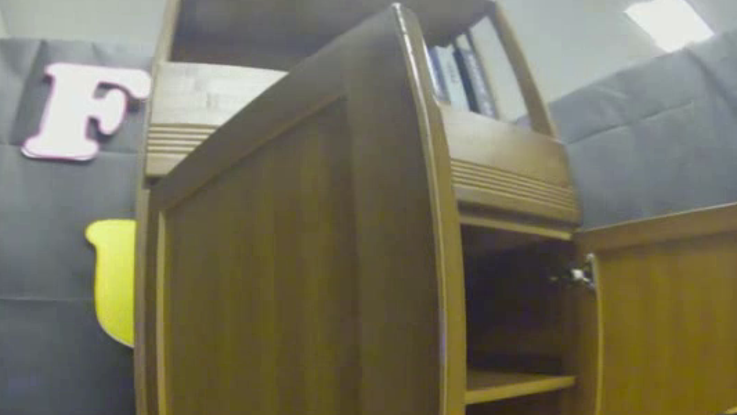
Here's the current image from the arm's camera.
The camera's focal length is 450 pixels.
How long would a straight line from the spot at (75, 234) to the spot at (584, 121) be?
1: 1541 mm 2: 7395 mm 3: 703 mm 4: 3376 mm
1
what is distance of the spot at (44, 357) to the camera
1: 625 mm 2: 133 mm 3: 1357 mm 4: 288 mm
1
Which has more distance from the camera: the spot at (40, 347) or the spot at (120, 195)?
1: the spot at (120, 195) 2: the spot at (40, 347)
1
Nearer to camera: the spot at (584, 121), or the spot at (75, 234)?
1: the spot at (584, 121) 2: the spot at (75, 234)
2
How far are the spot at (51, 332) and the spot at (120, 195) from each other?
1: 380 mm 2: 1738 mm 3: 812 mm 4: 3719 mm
1
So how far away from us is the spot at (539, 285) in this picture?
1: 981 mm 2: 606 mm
2
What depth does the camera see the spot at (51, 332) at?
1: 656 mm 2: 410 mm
1
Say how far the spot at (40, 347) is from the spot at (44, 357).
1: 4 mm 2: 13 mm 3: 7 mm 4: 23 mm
4
